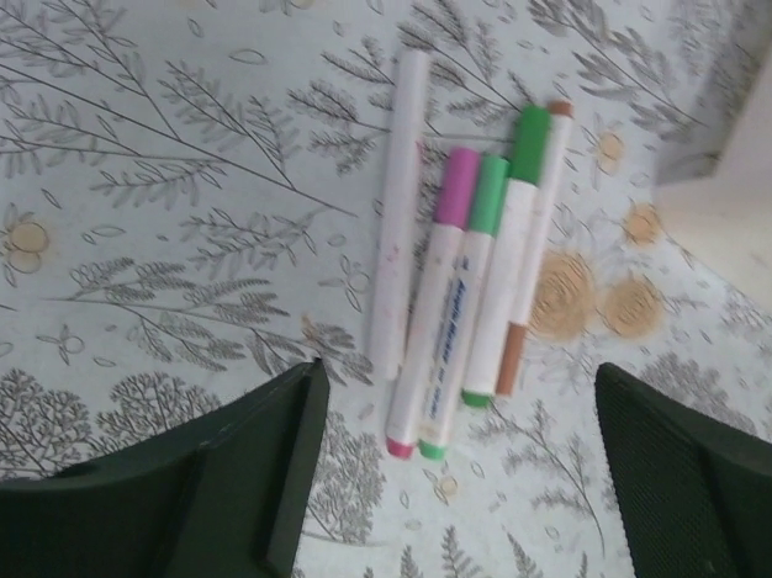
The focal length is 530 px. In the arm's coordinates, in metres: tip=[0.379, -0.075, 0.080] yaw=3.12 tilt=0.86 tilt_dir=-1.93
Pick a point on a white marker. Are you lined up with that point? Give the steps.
White marker: pixel (414, 62)
Where the gripper would land, going straight down: (406, 339)
Gap right in the picture ≈ 0.004 m
Gap up in the picture ≈ 0.103 m
Picture right, in the arm's axes = (cos(yaw), sin(yaw)) = (cos(3.12), sin(3.12)) = (-1.000, 0.022)
Picture up, in the arm's axes = (-sin(yaw), cos(yaw)) = (-0.022, -1.000)
Move = gap right · picture right + gap up · picture up = 0.004 · (-1.000, 0.022) + 0.103 · (-0.022, -1.000) = (-0.006, -0.103) m
Target = tip + move = (0.379, -0.075) + (-0.006, -0.103) = (0.373, -0.178) m
Length of the move = √((-0.006)² + (-0.103)²) = 0.103 m
Lined up (within 0.02 m)? 0.103 ≥ 0.02, so no
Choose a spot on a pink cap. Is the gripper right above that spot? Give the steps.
Pink cap: pixel (465, 159)
Where the gripper would land, going straight down: (406, 339)
Gap right in the picture ≈ 0.024 m
Gap up in the picture ≈ 0.070 m
Picture right, in the arm's axes = (cos(yaw), sin(yaw)) = (cos(3.12), sin(3.12)) = (-1.000, 0.022)
Picture up, in the arm's axes = (-sin(yaw), cos(yaw)) = (-0.022, -1.000)
Move = gap right · picture right + gap up · picture up = 0.024 · (-1.000, 0.022) + 0.070 · (-0.022, -1.000) = (-0.026, -0.069) m
Target = tip + move = (0.379, -0.075) + (-0.026, -0.069) = (0.353, -0.144) m
Length of the move = √((-0.026)² + (-0.069)²) = 0.074 m
Lined up (within 0.02 m)? 0.074 ≥ 0.02, so no
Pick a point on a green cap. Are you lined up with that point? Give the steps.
Green cap: pixel (534, 122)
Where the gripper would land, going straight down: (406, 339)
Gap right in the picture ≈ 0.052 m
Gap up in the picture ≈ 0.085 m
Picture right, in the arm's axes = (cos(yaw), sin(yaw)) = (cos(3.12), sin(3.12)) = (-1.000, 0.022)
Picture up, in the arm's axes = (-sin(yaw), cos(yaw)) = (-0.022, -1.000)
Move = gap right · picture right + gap up · picture up = 0.052 · (-1.000, 0.022) + 0.085 · (-0.022, -1.000) = (-0.054, -0.084) m
Target = tip + move = (0.379, -0.075) + (-0.054, -0.084) = (0.325, -0.159) m
Length of the move = √((-0.054)² + (-0.084)²) = 0.100 m
Lined up (within 0.02 m)? 0.100 ≥ 0.02, so no
